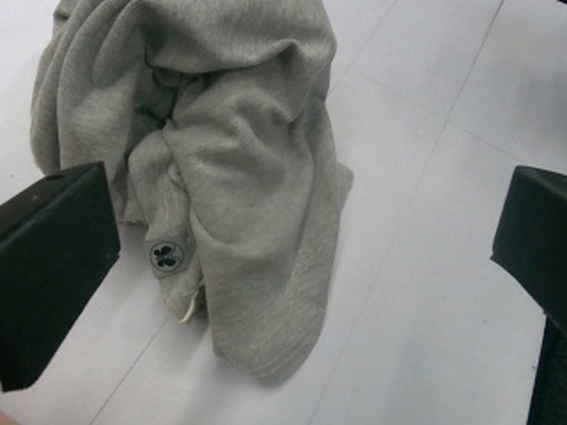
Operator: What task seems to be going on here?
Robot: The gripper seems to be reaching to pick up or handle a crumpled piece of clothing.
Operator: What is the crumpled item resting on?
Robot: A white surface with thin lines
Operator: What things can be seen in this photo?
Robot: Grey garment, white surface, dark gripper fingers
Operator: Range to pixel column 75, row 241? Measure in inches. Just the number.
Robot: 2.9
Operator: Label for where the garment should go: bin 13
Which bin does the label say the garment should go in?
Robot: The label says the garment should go in bin 13.
